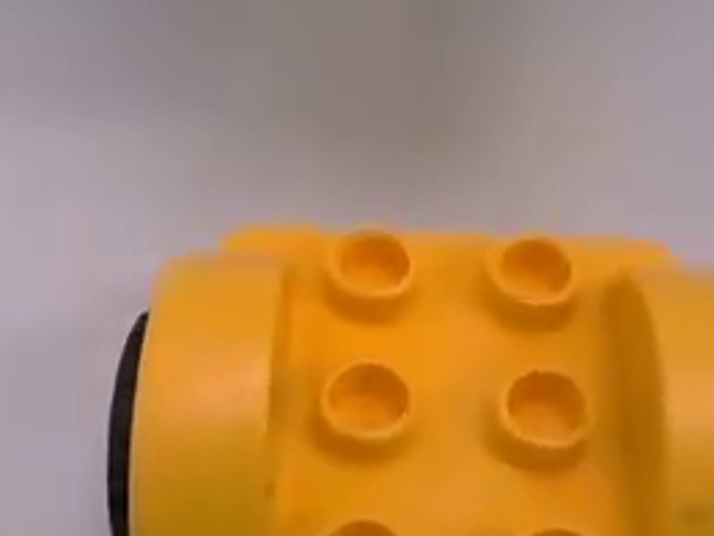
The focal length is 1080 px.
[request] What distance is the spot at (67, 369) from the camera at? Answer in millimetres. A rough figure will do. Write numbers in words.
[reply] one hundred twenty-eight millimetres
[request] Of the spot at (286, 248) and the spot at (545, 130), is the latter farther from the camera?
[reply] yes
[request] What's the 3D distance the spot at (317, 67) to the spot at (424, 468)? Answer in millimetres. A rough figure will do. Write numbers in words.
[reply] eighty-five millimetres
